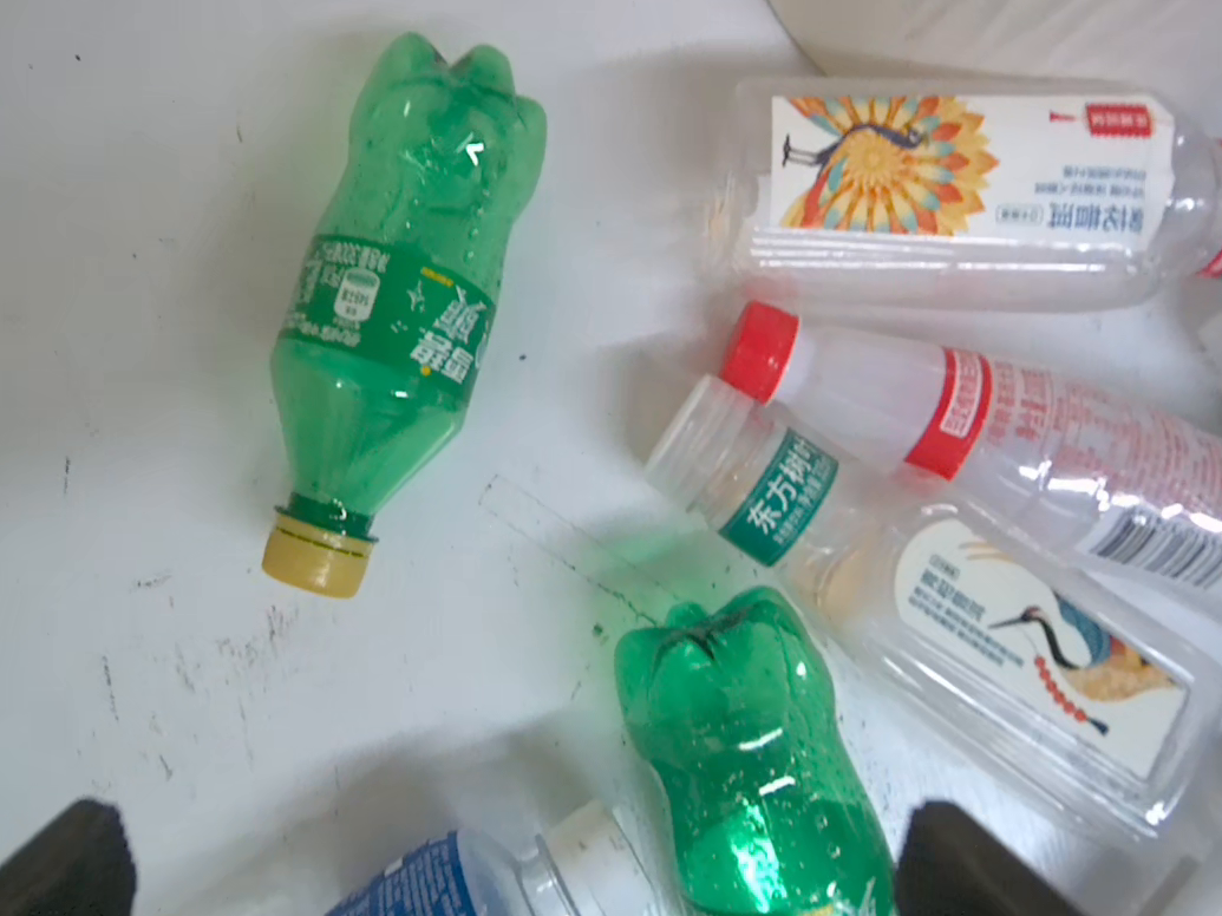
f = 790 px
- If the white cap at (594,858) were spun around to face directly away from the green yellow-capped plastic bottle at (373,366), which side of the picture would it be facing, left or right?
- right
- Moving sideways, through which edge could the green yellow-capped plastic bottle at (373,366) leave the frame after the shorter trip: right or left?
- left
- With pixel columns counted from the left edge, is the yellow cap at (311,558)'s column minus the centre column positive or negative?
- negative
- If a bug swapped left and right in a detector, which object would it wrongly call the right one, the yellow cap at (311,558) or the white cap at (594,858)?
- the yellow cap
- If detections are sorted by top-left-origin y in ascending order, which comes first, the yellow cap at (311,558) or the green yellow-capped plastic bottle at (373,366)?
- the green yellow-capped plastic bottle
